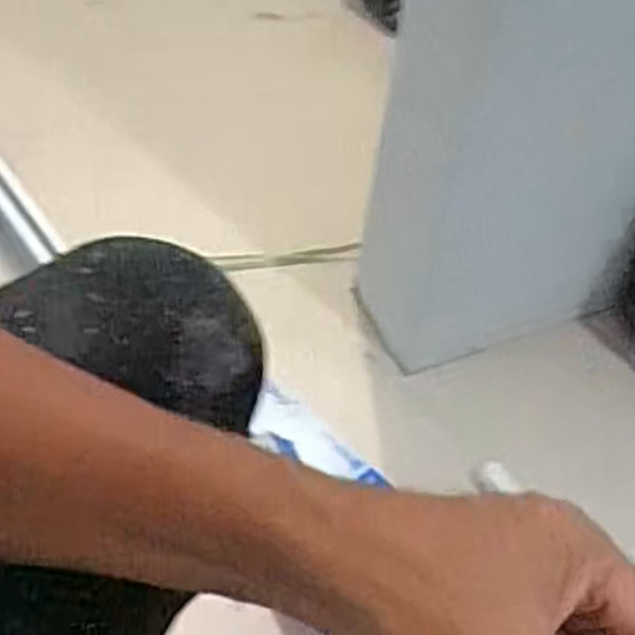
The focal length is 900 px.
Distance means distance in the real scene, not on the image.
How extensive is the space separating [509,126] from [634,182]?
0.245m

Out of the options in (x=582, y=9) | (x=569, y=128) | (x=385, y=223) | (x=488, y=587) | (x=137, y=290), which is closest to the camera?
(x=488, y=587)

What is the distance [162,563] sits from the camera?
0.317m

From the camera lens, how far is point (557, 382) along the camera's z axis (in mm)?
1015

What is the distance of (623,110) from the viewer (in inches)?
41.96

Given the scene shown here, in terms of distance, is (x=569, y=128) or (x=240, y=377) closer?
(x=240, y=377)

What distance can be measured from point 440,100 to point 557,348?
308mm

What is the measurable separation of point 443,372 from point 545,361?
116mm

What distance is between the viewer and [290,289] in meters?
1.023

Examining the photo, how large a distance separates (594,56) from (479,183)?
0.229 meters

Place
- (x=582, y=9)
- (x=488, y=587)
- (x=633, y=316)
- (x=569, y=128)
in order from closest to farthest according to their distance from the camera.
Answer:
(x=488, y=587) → (x=582, y=9) → (x=633, y=316) → (x=569, y=128)

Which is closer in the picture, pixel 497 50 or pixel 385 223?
pixel 497 50

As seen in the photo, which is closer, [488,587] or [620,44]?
[488,587]

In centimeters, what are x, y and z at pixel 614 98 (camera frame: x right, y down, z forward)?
(35.3, -26.0, 104.0)

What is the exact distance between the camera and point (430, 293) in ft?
4.198

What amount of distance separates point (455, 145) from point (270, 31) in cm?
56.7

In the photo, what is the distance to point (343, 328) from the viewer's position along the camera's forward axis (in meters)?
1.033

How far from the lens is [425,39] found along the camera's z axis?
90.1 cm

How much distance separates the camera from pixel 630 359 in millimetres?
994

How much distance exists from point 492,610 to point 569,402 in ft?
2.525

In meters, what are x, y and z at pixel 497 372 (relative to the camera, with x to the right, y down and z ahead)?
(0.206, 0.063, 1.018)

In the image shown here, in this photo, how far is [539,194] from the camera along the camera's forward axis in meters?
1.151

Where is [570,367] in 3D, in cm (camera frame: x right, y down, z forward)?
(28.8, 5.7, 100.8)
